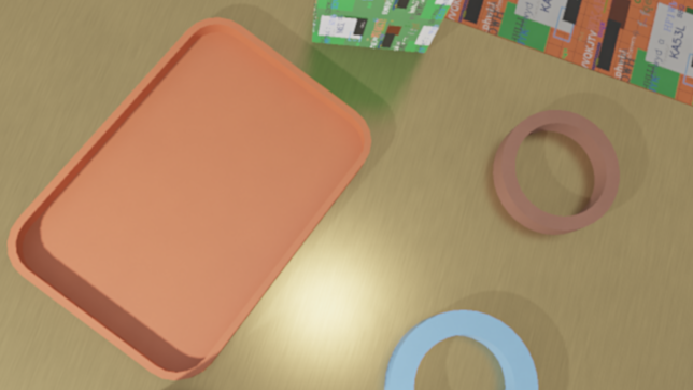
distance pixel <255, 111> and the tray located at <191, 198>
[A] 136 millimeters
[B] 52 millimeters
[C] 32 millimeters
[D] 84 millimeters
D
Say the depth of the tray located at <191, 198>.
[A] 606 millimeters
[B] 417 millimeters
A
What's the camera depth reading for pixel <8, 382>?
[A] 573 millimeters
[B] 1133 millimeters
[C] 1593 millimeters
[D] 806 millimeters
A
